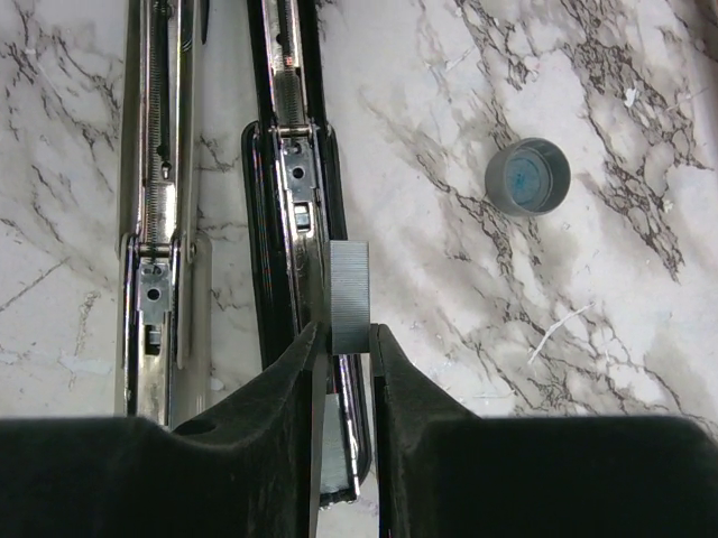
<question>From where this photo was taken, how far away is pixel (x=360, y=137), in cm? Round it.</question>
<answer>20 cm.</answer>
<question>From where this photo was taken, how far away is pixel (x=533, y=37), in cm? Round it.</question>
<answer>22 cm.</answer>
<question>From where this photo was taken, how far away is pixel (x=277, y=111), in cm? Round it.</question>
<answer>17 cm.</answer>
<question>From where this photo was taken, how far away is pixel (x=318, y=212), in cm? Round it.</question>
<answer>18 cm.</answer>
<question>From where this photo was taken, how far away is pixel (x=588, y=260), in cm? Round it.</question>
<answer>23 cm.</answer>
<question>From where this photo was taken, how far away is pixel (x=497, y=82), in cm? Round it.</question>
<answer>21 cm.</answer>
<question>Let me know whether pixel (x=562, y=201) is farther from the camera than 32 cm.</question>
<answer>No.</answer>
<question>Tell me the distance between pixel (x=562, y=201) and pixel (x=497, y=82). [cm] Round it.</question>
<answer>6 cm.</answer>
